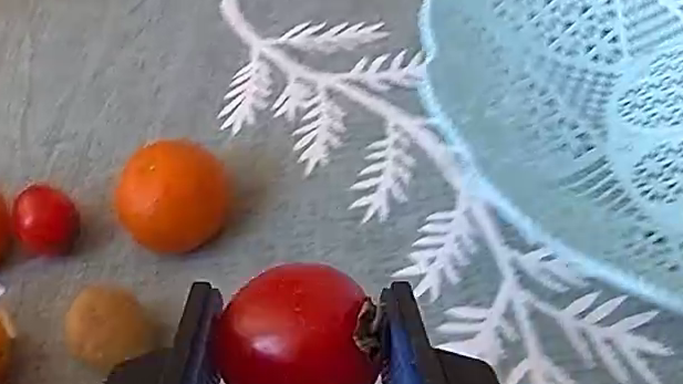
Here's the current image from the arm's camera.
Q: If the orange at [169, 200] were spun around to face directly away from the smaller tomato at [47, 220], which side of the picture would it be facing, right or left?
A: right
Q: If you kept only the pixel columns with index below width / 2, would the smaller tomato at [47, 220] still be visible?
A: yes
Q: To make the centring error on the orange at [169, 200] worse, should the camera be rotated right or left?
A: right
